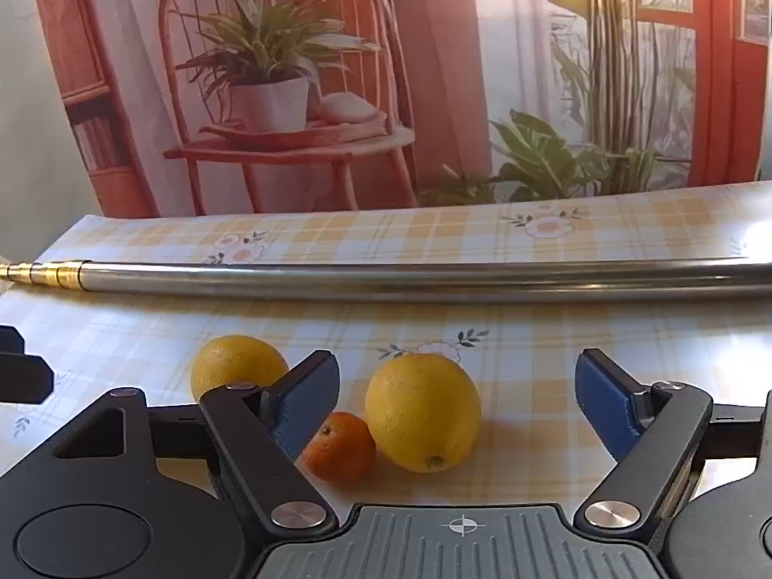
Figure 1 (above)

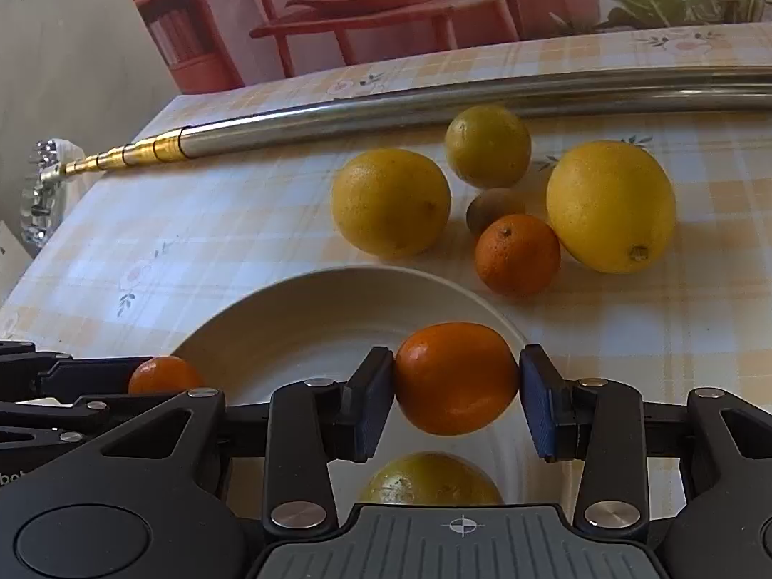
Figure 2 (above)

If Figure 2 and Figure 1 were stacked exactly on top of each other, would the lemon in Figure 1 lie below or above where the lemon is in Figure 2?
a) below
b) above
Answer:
a)
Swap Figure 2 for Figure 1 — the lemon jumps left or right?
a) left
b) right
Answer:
a)
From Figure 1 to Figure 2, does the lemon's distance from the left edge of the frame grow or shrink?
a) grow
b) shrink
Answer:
a)
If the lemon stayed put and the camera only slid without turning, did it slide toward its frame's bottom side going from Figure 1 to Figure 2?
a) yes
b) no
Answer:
a)
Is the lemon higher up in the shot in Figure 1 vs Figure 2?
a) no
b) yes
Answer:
a)
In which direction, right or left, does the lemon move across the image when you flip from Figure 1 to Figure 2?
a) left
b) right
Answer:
b)
